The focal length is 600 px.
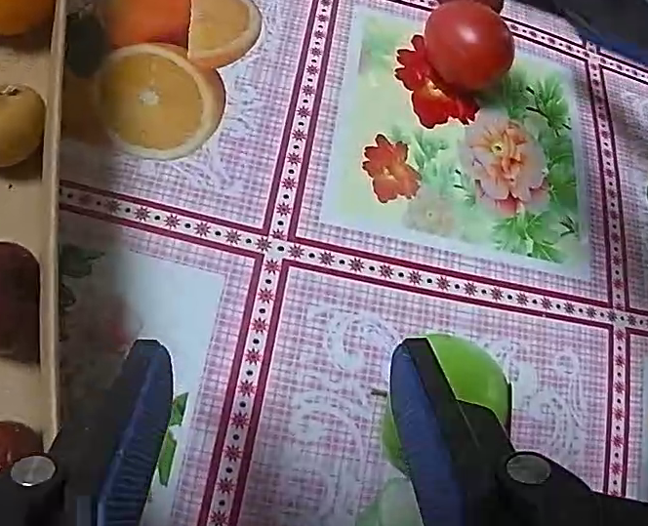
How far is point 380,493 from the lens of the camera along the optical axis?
160 millimetres

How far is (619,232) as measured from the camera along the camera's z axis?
0.21m

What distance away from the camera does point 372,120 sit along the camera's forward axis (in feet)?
0.67

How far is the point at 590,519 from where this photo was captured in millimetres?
71

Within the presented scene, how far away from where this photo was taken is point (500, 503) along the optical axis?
80 millimetres

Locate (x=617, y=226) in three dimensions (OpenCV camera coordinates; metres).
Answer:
(0.111, -0.011, 0.209)

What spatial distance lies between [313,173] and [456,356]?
7.3 cm

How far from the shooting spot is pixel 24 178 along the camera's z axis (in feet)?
0.54

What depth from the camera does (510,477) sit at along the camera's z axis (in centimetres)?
8.1

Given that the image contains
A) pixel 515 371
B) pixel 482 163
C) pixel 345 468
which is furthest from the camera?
pixel 482 163

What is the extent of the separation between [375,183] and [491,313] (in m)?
0.06

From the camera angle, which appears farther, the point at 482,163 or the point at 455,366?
the point at 482,163

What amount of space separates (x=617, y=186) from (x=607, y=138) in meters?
0.02

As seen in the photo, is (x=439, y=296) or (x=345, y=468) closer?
(x=345, y=468)

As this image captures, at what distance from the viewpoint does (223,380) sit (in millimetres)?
163

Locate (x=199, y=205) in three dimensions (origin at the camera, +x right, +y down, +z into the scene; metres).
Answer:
(-0.038, -0.017, 0.180)

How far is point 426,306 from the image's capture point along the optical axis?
0.18m

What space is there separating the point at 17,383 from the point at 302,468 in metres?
0.08

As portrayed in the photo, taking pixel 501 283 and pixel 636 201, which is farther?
pixel 636 201

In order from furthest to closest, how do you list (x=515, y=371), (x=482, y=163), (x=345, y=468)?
(x=482, y=163) → (x=515, y=371) → (x=345, y=468)

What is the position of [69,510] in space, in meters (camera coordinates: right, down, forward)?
(-0.035, 0.036, 0.074)

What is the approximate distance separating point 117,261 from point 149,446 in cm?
8.1
